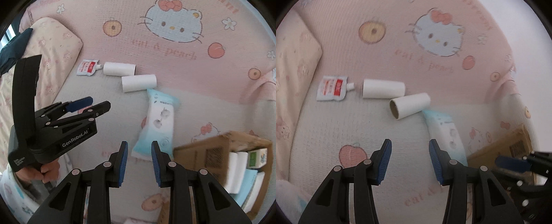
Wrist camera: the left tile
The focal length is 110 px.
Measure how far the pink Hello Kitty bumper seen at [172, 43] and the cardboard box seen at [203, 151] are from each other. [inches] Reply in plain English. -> Straight-line distance, the pink Hello Kitty bumper seen at [172, 43] to the cardboard box seen at [203, 151]: 12.6 in.
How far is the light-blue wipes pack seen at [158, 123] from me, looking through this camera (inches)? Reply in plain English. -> The light-blue wipes pack seen at [158, 123] sits 9.5 in from the camera.
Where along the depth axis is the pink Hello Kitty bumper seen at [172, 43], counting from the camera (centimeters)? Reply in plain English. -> Relative to the camera, the pink Hello Kitty bumper seen at [172, 43] sits at a depth of 26.9 cm.
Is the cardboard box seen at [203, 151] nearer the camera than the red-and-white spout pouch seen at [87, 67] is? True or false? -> true
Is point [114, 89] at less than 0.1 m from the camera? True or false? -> false
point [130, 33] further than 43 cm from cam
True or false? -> false
